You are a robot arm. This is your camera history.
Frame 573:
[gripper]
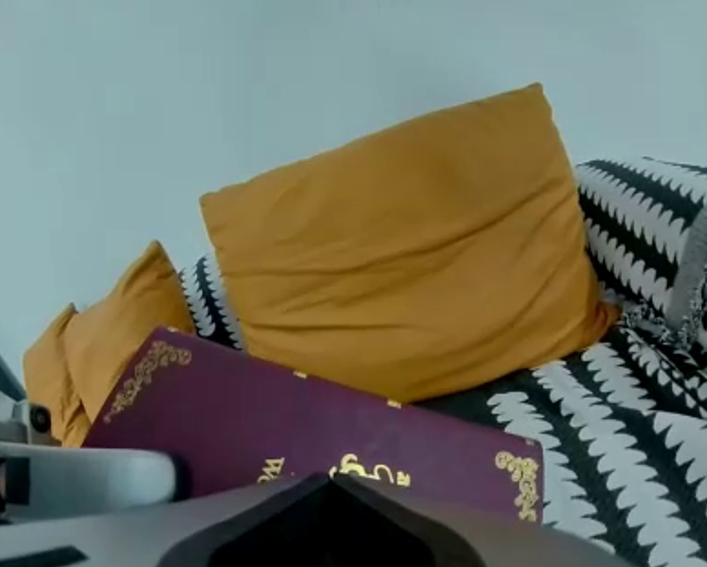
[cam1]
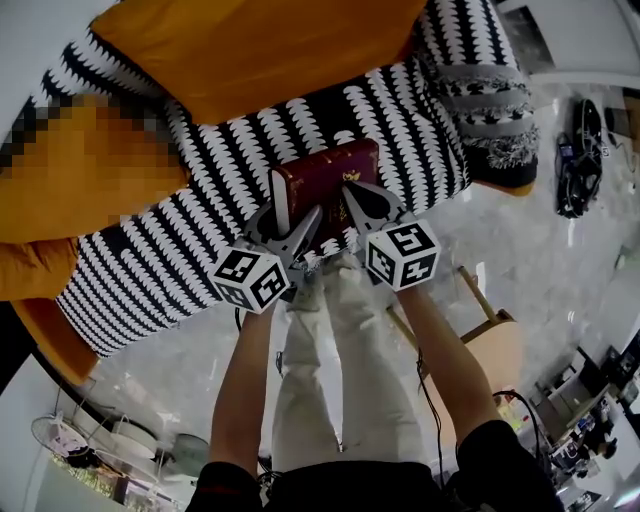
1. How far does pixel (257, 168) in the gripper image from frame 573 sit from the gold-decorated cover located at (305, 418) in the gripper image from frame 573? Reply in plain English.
Around 516 millimetres.
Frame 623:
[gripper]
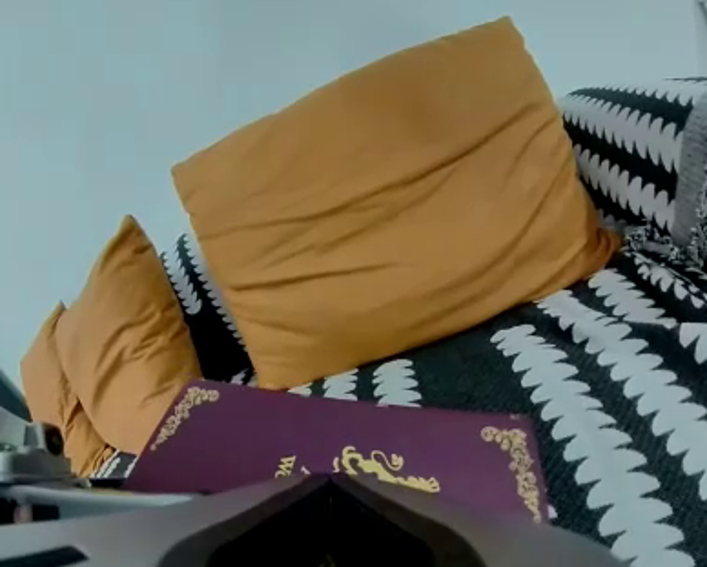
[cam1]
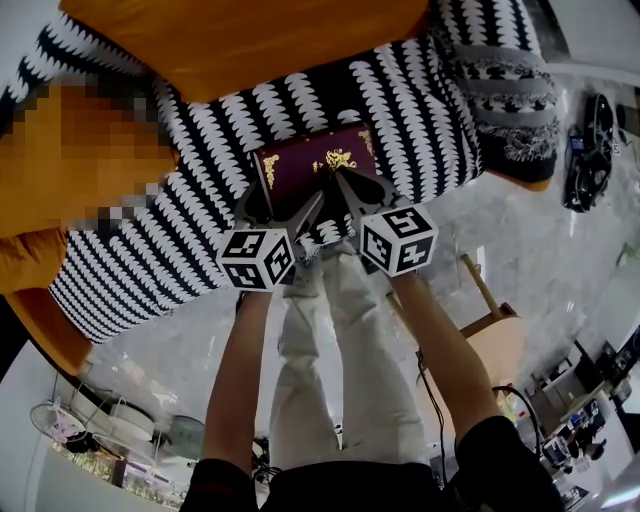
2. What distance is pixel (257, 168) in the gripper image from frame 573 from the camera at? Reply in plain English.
510 millimetres, roughly.
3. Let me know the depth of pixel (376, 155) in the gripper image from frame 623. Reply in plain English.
It's 293 millimetres away.
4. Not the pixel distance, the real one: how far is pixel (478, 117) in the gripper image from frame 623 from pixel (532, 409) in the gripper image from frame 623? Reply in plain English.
Approximately 293 millimetres.
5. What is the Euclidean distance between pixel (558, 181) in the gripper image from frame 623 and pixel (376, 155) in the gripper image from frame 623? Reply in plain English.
~202 millimetres
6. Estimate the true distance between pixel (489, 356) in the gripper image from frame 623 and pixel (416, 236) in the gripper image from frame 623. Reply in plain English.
~140 millimetres
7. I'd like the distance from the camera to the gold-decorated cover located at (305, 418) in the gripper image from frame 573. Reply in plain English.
About 110 millimetres from the camera.
